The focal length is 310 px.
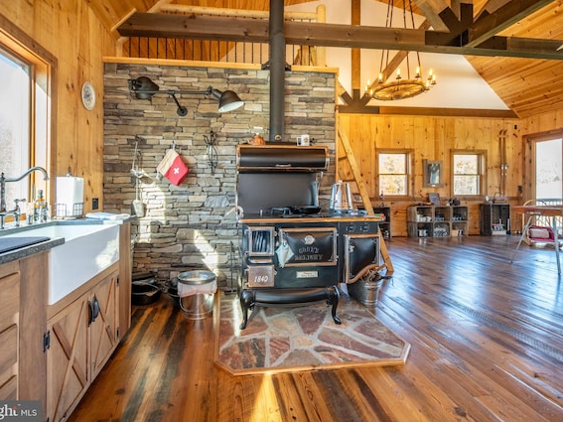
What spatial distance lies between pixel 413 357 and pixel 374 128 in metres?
6.34

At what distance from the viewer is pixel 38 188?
2.33 m

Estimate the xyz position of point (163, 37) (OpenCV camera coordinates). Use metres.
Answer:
(-1.38, -2.03, 3.70)

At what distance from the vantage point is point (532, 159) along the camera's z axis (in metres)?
7.67

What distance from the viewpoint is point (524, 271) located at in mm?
4116

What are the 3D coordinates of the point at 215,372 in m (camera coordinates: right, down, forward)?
(-0.39, 0.98, 1.89)

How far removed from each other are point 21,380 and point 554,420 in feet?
7.36

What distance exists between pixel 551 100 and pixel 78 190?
30.0ft

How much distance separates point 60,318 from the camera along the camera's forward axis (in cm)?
133

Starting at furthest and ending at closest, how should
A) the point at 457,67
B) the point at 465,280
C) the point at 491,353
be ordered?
the point at 457,67
the point at 465,280
the point at 491,353

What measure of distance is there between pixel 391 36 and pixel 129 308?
416 centimetres

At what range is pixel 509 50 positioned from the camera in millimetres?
4199

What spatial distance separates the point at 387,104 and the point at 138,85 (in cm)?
592

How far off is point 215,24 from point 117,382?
142 inches

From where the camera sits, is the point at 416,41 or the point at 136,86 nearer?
the point at 136,86

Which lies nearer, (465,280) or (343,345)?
(343,345)

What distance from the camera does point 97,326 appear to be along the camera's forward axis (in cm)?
175

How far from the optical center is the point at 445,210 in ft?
24.8

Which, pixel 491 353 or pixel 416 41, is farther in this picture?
pixel 416 41

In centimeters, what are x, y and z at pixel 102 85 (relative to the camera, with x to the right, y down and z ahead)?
(-187, -131, 332)

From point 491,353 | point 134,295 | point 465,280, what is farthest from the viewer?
point 465,280

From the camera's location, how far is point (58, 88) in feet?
8.02

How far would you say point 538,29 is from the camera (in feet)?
17.9
